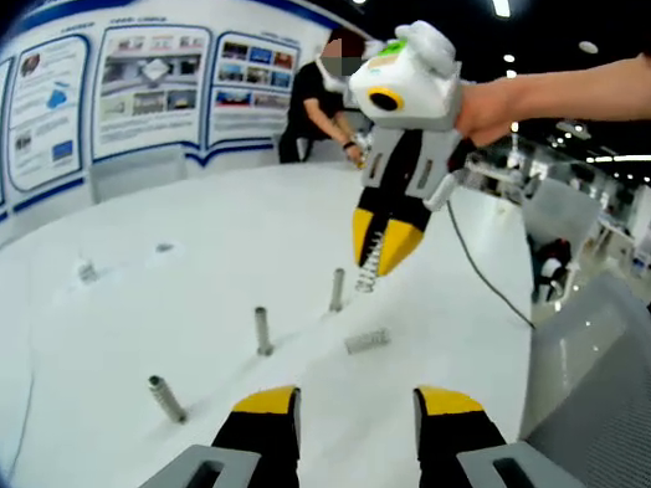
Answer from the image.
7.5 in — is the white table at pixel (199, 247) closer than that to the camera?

nope

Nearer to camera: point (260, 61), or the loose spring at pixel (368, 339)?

The closer one is the loose spring at pixel (368, 339).

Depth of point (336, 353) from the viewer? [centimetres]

Roughly 26.7 cm from the viewpoint.

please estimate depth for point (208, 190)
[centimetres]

Roughly 82.0 cm.

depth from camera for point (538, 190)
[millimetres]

Looks like 1047 mm.

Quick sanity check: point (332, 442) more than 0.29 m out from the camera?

nope

